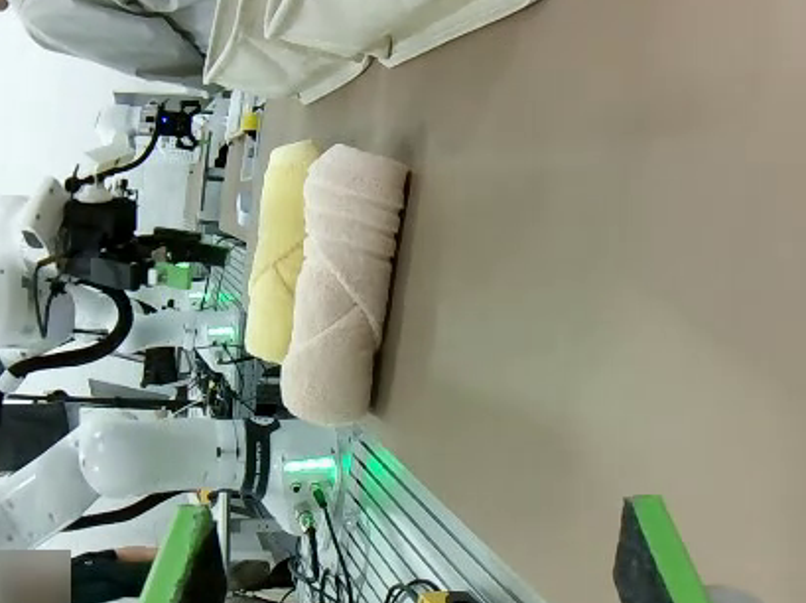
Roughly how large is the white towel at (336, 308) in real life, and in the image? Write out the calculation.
Real size ~ 21.1 cm
Opposite edges: (319, 422), (360, 153)
Apparent size = sqrt((360 - 319)**2 + (422 - 153)**2) = 272 px
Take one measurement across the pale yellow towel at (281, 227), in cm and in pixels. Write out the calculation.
Real size ~ 21.4 cm
Opposite edges: (261, 357), (295, 145)
Apparent size = sqrt((295 - 261)**2 + (357 - 145)**2) = 215 px
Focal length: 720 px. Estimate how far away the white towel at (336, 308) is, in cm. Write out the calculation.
Distance = focal length * real size / apparent size = 720 * 21.1 / 272 = 55.9 cm
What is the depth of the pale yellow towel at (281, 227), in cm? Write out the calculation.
Distance = focal length * real size / apparent size = 720 * 21.4 / 215 = 71.7 cm
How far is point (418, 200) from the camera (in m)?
0.534
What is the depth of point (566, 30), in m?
0.366
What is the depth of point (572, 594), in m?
0.329
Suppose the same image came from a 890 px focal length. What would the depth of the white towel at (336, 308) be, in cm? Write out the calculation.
Distance = focal length * real size / apparent size = 890 * 21.1 / 272 = 69.0 cm
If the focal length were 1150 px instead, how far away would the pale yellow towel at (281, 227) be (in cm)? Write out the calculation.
Distance = focal length * real size / apparent size = 1150 * 21.4 / 215 = 114.5 cm
